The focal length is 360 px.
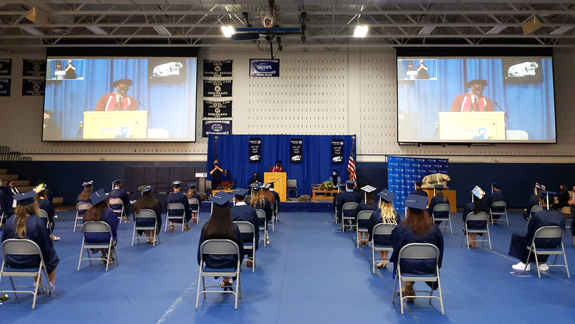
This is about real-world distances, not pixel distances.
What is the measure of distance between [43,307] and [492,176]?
17996 millimetres

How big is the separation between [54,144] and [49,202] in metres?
11.3

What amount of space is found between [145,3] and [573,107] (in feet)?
62.7

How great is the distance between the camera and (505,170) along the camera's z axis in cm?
1711

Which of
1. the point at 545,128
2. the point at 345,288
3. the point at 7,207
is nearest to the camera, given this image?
the point at 345,288

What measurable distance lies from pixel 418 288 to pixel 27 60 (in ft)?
66.8

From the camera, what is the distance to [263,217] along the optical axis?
790 cm

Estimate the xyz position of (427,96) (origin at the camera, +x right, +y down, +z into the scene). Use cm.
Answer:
(640, -301, 1652)

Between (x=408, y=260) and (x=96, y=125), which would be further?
(x=96, y=125)

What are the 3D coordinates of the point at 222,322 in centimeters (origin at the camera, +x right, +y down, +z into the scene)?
(-72, 178, 399)

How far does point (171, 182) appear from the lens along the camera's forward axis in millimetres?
16906

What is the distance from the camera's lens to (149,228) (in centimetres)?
789

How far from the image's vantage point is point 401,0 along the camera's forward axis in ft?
37.2

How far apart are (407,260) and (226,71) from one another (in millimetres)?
15200

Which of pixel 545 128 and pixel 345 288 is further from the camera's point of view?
pixel 545 128

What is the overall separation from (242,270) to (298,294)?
1.53 m

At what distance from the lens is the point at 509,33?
16.4 metres

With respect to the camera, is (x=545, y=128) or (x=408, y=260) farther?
(x=545, y=128)

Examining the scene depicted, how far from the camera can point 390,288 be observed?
5258mm

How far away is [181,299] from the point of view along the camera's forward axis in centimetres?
475

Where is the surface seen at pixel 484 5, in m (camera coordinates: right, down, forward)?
(7.58, -6.00, 13.84)

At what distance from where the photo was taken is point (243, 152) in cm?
1728

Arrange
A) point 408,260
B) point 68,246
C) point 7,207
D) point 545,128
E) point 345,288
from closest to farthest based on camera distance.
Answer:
point 408,260
point 345,288
point 68,246
point 7,207
point 545,128
